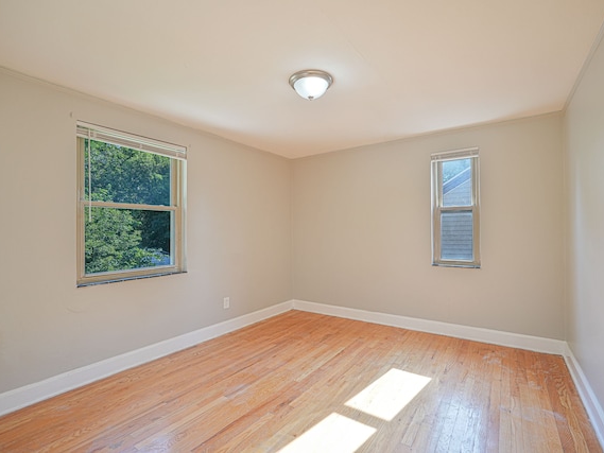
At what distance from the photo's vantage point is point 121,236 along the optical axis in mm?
2928

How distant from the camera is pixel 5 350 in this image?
7.30ft

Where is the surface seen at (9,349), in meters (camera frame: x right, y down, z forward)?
(-2.05, 0.86, 2.24)

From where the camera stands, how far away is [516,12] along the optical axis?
1.58 meters

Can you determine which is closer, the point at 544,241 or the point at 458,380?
the point at 458,380

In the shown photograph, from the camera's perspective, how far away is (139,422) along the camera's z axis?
81.8 inches

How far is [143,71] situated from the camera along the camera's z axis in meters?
2.25

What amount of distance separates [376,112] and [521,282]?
2.32m

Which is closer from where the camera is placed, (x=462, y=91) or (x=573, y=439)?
(x=573, y=439)

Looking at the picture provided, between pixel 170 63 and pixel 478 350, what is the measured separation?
3747 mm

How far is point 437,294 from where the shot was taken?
365cm

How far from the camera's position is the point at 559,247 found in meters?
2.98

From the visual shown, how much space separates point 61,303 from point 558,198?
4.53 metres

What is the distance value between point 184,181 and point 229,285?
4.53 ft

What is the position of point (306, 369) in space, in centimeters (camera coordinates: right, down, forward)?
(4, 130, 282)

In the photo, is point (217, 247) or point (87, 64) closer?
point (87, 64)

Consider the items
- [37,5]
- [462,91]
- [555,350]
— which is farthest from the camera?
[555,350]

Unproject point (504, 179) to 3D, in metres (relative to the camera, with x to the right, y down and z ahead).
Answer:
(2.17, -0.50, 3.26)

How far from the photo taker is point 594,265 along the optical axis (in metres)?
2.00

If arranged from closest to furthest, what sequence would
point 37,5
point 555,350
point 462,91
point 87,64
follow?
point 37,5, point 87,64, point 462,91, point 555,350

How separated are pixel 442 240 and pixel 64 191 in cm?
376

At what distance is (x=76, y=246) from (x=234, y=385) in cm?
171

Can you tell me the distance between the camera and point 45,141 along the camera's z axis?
7.95 feet
